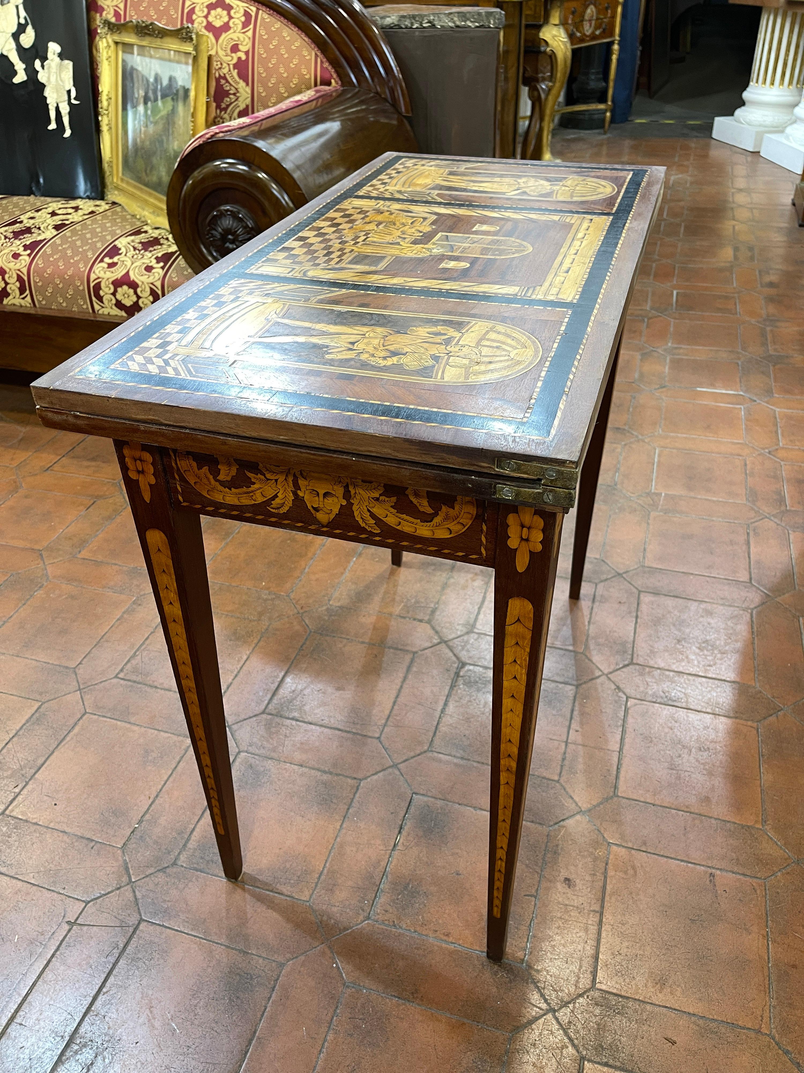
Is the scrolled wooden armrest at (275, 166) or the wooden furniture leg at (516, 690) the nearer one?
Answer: The wooden furniture leg
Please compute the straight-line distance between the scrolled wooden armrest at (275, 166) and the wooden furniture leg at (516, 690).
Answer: 59.1 inches
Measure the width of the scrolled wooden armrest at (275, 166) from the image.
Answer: 9.1 inches
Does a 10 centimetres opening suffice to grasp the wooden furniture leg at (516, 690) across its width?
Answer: Yes
